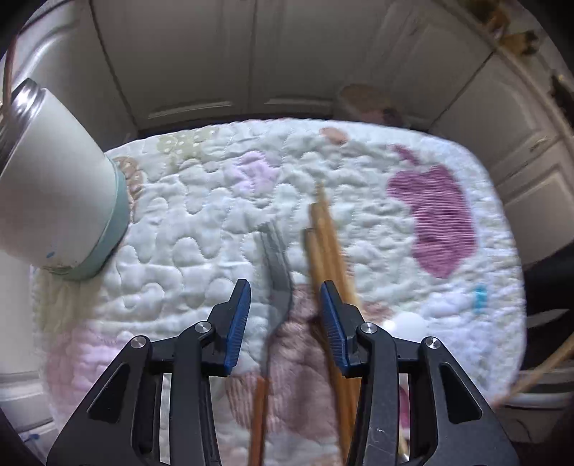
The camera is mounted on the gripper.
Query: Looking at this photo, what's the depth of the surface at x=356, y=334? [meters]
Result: 0.074 metres.
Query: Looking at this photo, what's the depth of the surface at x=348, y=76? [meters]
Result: 0.614 metres.
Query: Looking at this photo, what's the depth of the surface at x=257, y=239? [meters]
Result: 0.144 metres.
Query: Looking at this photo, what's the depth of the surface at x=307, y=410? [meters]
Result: 0.113 metres.
